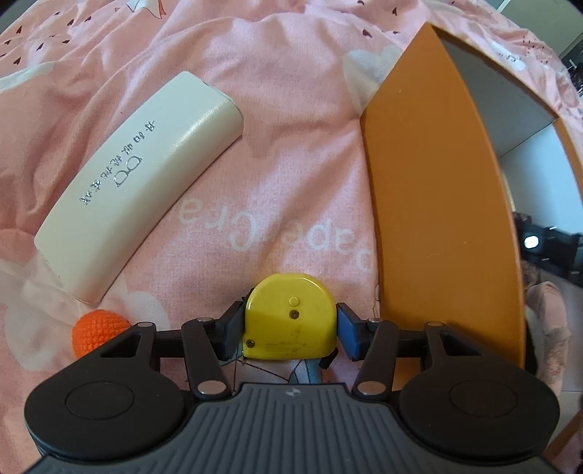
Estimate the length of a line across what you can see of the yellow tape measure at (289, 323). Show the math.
True size ≈ 4.7 cm
Edge pixels: (289, 273), (289, 360)
Size in the image = 360 - 273 = 87 px
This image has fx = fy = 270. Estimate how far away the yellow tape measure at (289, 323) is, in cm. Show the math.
Distance = focal length × true size / size in the image = 270 × 4.7 / 87 = 14.6 cm
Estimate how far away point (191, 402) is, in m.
0.056
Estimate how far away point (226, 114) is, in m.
0.152
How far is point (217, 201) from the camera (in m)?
0.159
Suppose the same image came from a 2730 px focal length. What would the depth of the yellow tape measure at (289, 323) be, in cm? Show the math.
Distance = focal length × true size / size in the image = 2730 × 4.7 / 87 = 147.5 cm
